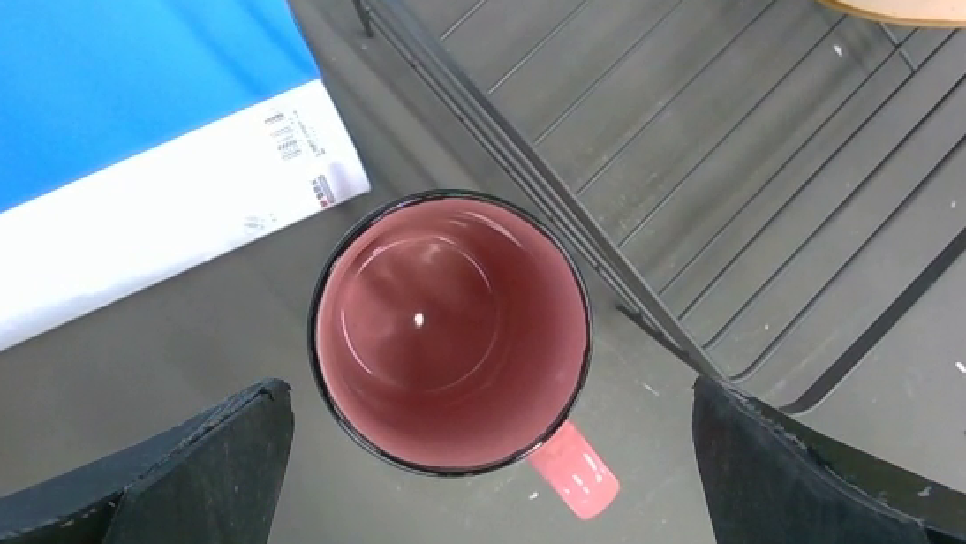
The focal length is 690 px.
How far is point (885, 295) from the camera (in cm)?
36.7
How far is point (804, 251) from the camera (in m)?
0.357
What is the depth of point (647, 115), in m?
0.337
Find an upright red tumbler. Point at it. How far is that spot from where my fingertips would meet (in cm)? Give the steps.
Where the fingertips would meet: at (488, 395), depth ≈ 14.9 cm
Upright red tumbler: at (449, 332), depth ≈ 31.8 cm
Forward = object depth - fingertip depth = 31.8 - 14.9 = 16.9 cm
Right of the fingertips ≈ -1.7 cm
Down from the fingertips ≈ -0.7 cm
Total distance = √(forward² + right² + down²) = √(16.9² + (-1.7)² + (-0.7)²) = 17.0 cm
